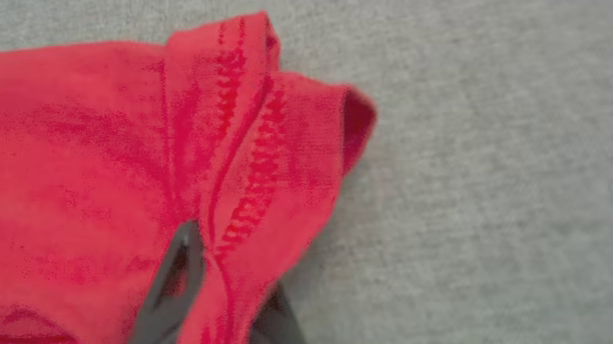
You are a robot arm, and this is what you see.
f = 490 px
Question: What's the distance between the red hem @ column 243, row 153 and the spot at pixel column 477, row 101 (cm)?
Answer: It comes to 5.0 cm.

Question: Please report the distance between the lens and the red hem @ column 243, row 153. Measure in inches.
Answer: Maybe 3.6 in.

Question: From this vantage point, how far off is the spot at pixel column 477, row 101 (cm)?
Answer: 10.8 cm from the camera.

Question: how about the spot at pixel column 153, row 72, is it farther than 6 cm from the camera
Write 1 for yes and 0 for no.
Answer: 1

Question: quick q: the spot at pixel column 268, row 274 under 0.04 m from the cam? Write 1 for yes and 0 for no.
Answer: 0

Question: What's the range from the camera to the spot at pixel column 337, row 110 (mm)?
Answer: It's 94 mm away.

